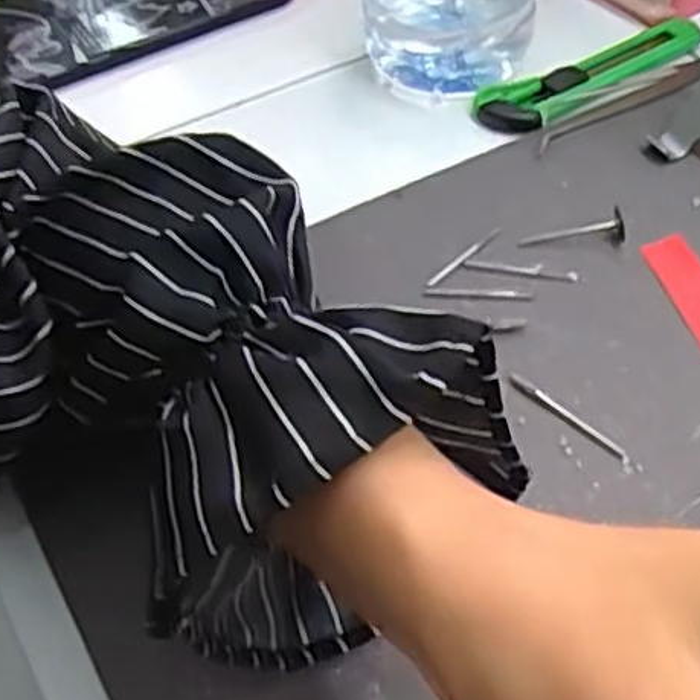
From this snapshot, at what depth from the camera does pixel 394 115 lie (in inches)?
18.91

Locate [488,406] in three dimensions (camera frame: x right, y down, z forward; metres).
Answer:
(0.034, 0.014, 0.238)

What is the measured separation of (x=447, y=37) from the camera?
1.525ft

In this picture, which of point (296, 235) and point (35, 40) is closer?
point (296, 235)

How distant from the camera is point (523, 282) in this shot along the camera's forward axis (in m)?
0.39

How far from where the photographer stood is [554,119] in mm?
447

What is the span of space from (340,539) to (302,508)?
1.1 cm

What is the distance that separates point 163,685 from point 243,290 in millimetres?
122

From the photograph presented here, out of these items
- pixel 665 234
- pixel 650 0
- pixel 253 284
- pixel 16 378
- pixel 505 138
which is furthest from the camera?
pixel 650 0

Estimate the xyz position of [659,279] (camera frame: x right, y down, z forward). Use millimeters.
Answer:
(125, -28, 388)

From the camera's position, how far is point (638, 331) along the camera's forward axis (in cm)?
37.3

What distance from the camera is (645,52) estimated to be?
0.48 m

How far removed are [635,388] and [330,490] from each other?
17.7cm

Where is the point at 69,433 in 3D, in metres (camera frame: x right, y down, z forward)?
(-0.090, 0.027, 0.323)

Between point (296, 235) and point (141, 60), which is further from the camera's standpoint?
point (141, 60)

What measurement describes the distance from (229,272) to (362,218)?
168 millimetres

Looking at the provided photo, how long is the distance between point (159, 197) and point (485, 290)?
0.474ft

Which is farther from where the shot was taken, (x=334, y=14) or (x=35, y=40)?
(x=334, y=14)

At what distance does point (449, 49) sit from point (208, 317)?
26.2 cm

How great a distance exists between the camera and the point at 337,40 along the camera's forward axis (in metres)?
0.52

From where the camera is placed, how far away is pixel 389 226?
42.9cm

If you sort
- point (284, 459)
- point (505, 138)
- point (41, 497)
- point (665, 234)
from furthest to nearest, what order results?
point (505, 138) → point (665, 234) → point (41, 497) → point (284, 459)

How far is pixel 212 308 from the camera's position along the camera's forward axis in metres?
0.26
